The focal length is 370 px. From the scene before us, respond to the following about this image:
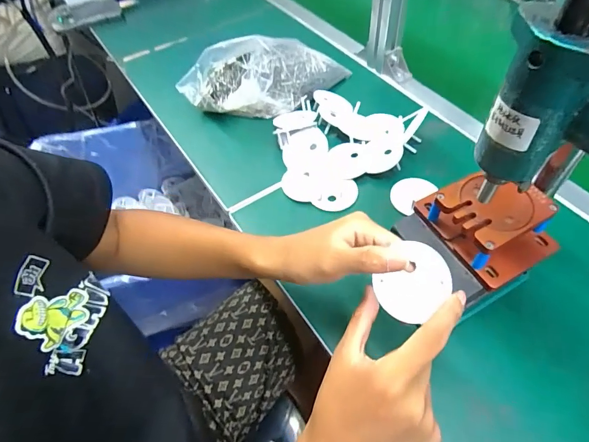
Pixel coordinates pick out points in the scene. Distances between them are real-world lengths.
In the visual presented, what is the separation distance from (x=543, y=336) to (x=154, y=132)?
2.694ft

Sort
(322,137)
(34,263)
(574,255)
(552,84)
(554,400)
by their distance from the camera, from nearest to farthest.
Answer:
(552,84)
(34,263)
(554,400)
(574,255)
(322,137)

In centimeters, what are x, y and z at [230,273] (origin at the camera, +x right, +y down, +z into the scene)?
(-6.1, 5.1, 36.8)

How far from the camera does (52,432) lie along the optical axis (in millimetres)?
273

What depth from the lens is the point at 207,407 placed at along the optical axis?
1.606ft

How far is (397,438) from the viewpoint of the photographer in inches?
9.30

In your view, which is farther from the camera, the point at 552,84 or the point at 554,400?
the point at 554,400

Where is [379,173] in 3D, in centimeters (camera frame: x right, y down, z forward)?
(11.3, -6.3, 48.0)

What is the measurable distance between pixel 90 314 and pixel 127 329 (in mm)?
41

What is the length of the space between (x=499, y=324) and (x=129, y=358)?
356mm

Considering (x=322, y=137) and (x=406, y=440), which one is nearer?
(x=406, y=440)

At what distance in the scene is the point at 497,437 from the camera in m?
0.310

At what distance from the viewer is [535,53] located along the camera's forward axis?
0.187 meters

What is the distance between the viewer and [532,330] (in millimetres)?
352

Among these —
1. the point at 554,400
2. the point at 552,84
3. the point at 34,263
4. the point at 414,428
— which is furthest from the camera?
the point at 554,400

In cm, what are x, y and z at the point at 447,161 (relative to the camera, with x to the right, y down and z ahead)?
(21.5, -8.4, 50.2)

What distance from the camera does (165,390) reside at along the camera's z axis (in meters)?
0.353

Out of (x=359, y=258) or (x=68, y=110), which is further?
(x=68, y=110)

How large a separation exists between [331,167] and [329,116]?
0.088 meters

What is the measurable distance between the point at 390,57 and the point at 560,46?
1.547 feet

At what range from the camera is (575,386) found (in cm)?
32.1

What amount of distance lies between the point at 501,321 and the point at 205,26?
765 millimetres

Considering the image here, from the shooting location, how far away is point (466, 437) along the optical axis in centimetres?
31.1
